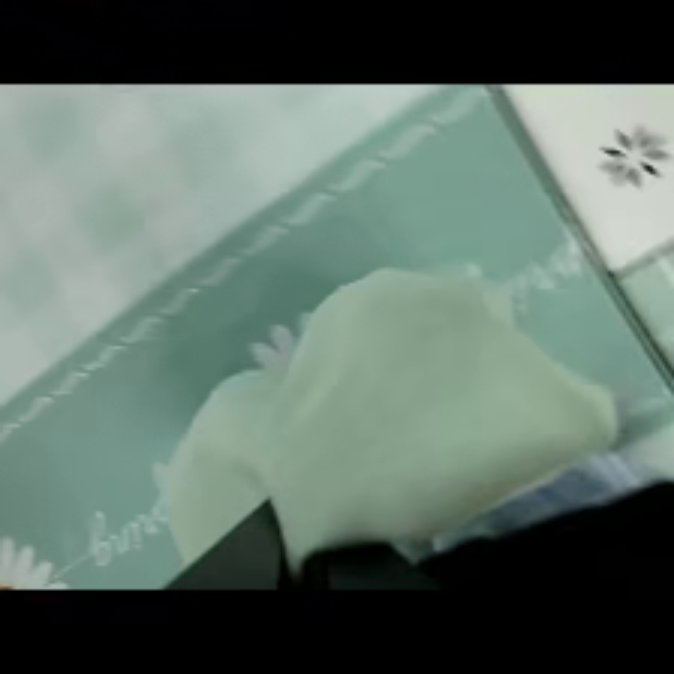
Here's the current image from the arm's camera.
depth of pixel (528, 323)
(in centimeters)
43.4 centimeters
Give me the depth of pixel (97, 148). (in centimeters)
48.4 centimeters
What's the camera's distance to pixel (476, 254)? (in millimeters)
435 millimeters
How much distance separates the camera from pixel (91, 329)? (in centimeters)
50.2 centimeters
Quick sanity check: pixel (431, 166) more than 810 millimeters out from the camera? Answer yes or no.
No
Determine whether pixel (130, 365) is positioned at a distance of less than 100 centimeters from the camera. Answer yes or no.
Yes
